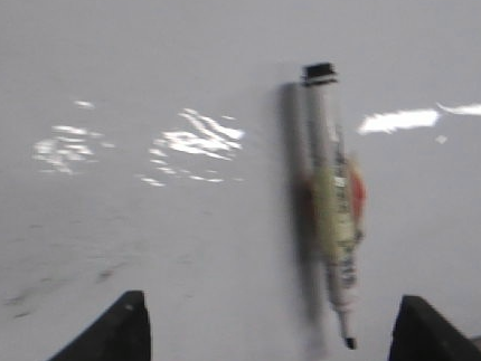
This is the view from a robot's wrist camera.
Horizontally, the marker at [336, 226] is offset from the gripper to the right.
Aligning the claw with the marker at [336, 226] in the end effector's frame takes 30 mm to the right and 38 mm down.
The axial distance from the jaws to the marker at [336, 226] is 129 mm.
